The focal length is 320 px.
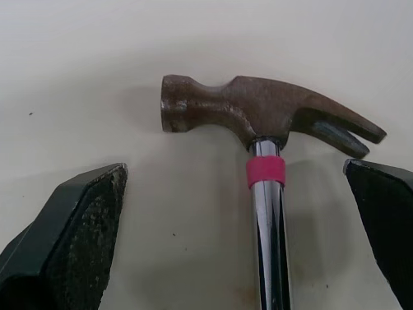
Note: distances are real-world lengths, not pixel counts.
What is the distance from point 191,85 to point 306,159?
0.159 feet

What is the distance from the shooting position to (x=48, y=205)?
69mm

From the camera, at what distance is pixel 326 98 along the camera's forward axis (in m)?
0.112

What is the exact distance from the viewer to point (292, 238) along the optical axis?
101 mm

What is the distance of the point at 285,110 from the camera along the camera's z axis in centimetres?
10.7

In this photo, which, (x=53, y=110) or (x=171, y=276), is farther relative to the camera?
(x=53, y=110)

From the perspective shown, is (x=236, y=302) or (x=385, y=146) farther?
(x=385, y=146)

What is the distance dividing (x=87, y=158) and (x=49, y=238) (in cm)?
5.2

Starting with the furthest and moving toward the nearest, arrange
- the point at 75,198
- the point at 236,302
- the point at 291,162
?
1. the point at 291,162
2. the point at 236,302
3. the point at 75,198

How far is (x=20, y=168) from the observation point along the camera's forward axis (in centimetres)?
10.8

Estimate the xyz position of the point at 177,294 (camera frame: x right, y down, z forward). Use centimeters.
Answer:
(-0.8, 4.0, 9.4)

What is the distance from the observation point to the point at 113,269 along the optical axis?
0.096m

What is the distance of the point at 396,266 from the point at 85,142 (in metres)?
0.099

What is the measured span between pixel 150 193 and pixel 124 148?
0.062ft

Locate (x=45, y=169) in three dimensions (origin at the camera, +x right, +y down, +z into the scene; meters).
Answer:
(-0.054, 0.005, 0.108)

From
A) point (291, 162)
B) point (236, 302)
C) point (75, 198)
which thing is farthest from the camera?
point (291, 162)

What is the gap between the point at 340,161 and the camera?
115 mm

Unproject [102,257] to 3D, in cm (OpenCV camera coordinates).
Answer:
(-2.6, 2.5, 8.0)

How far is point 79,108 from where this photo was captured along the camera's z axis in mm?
120

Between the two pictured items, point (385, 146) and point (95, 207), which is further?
point (385, 146)

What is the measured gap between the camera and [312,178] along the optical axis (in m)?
0.111

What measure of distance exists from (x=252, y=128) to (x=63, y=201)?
0.061 meters

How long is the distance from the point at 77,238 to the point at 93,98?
0.230ft
